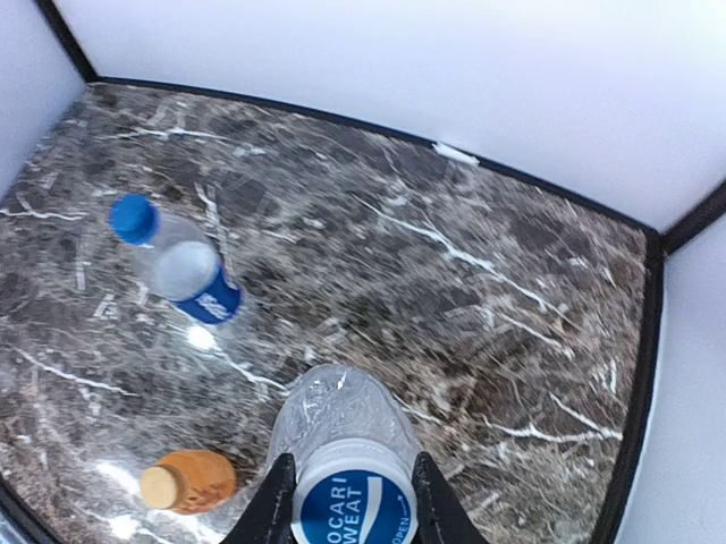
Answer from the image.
Taking depth into account, the spot at pixel (137, 347) and the spot at pixel (581, 339) are 546 mm apart.
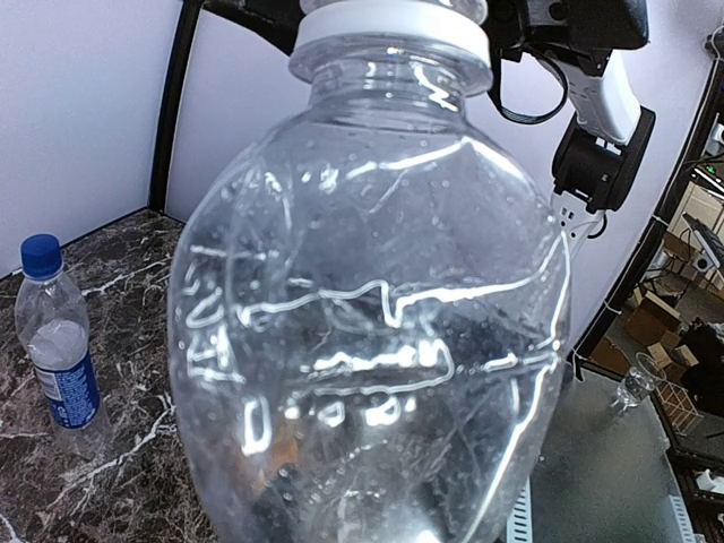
Taking depth into account, the spot at pixel (608, 121) and the spot at pixel (80, 505) are 609 mm apart.
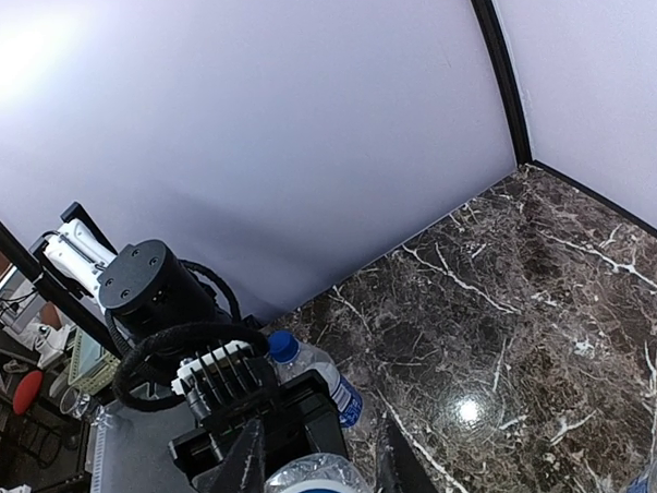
Taking depth into account, the spot at pixel (546, 128) and the spot at pixel (389, 178) are 357 mm apart.
